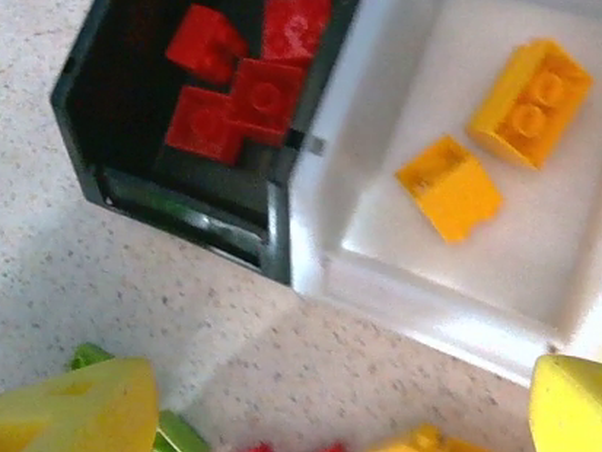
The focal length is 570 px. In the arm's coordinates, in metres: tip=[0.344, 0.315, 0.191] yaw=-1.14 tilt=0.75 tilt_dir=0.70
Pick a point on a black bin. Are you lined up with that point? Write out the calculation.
Black bin: at (105, 69)
Where the gripper would land if it went straight down: (429, 350)
Error right in the image ≈ -0.137 m
Error up in the image ≈ 0.125 m
Image right, in the arm's axes = (cos(yaw), sin(yaw)) = (cos(-1.14), sin(-1.14)) = (0.418, -0.909)
Image up, in the arm's axes = (-sin(yaw), cos(yaw)) = (0.909, 0.418)
Move = error right · image right + error up · image up = -0.137 · (0.418, -0.909) + 0.125 · (0.909, 0.418) = (0.056, 0.177) m
Goal = tip + move = (0.344, 0.315) + (0.056, 0.177) = (0.400, 0.492) m
Distance to move = √(0.056² + 0.177²) = 0.186 m
Lined up (within 0.02 m)? 0.186 ≥ 0.02, so no
